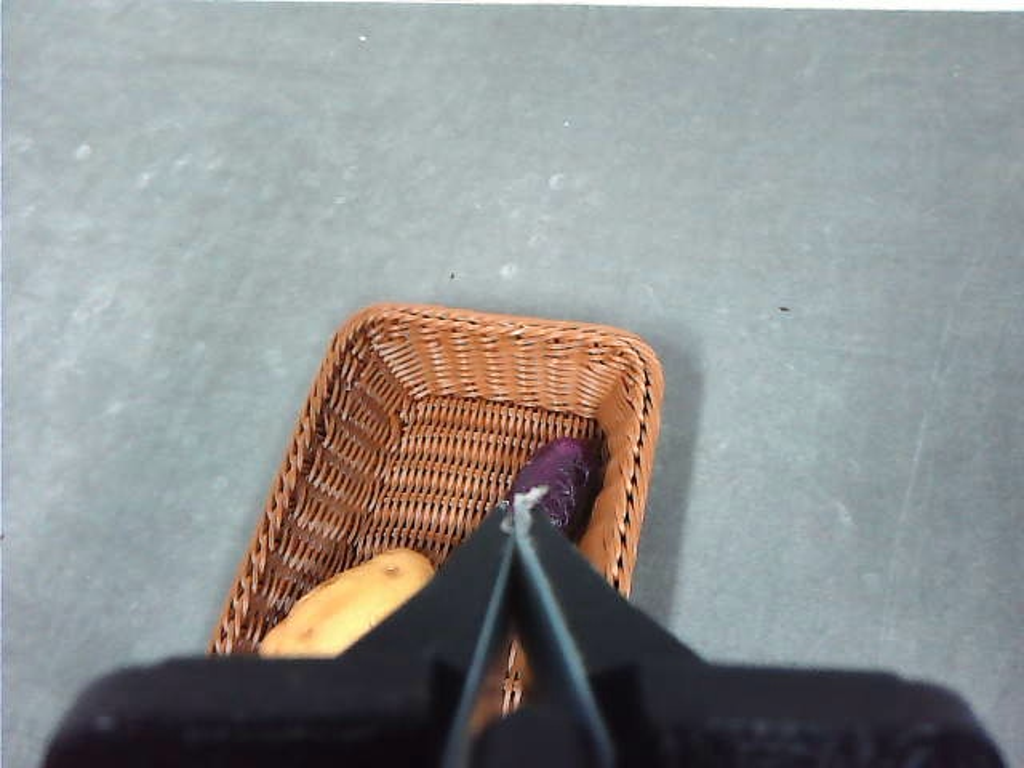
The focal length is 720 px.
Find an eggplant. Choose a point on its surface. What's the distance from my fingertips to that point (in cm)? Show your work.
Where the fingertips would meet: pixel (524, 520), depth ≈ 13.4 cm
Eggplant: pixel (554, 476), depth ≈ 38.5 cm
Forward = object depth - fingertip depth = 38.5 - 13.4 = 25.1 cm
Right of the fingertips ≈ 1.6 cm
Down from the fingertips ≈ 2.5 cm
Total distance = sqrt(forward^2 + right^2 + down^2) = sqrt(25.1^2 + 1.6^2 + 2.5^2) = 25.3 cm
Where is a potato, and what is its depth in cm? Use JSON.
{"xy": [346, 605], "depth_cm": 34.7}
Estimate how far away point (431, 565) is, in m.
0.37
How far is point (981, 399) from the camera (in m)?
0.42
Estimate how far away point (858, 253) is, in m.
0.47
